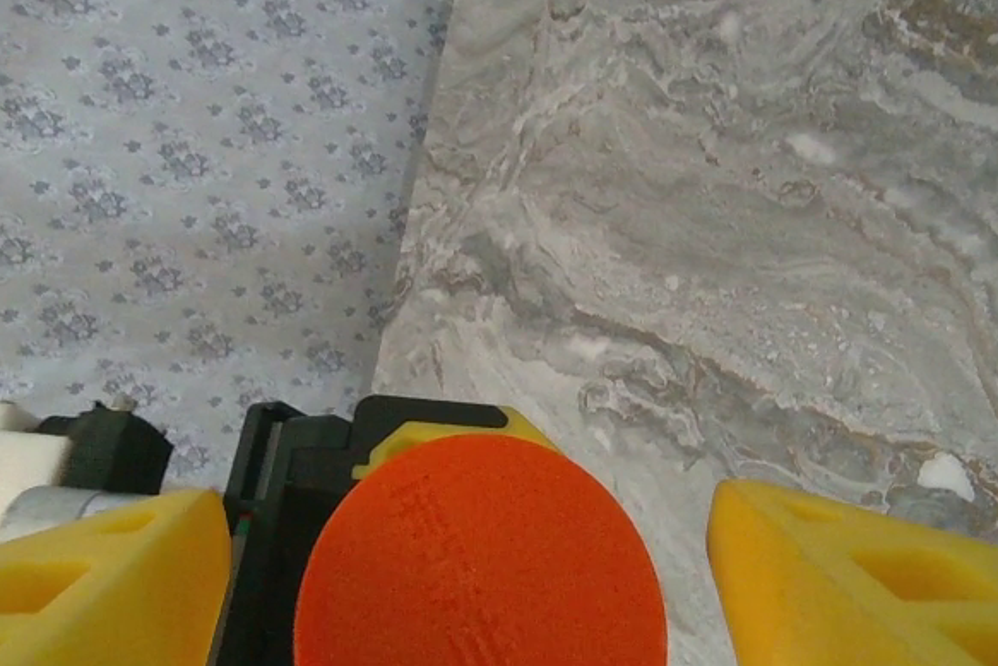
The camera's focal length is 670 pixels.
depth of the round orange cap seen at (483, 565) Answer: 0.084 m
